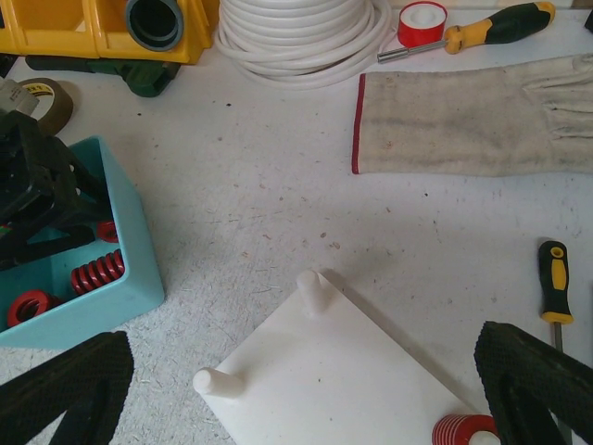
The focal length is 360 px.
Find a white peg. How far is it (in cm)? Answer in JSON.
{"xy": [210, 382], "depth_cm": 19.5}
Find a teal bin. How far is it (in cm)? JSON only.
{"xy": [89, 314], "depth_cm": 25.3}
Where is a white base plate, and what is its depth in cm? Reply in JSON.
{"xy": [328, 380], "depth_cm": 24.8}
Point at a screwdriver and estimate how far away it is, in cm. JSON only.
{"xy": [513, 23], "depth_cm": 36.6}
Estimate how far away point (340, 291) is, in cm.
28.3
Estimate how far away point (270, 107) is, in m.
0.388
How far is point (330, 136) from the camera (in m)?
0.358
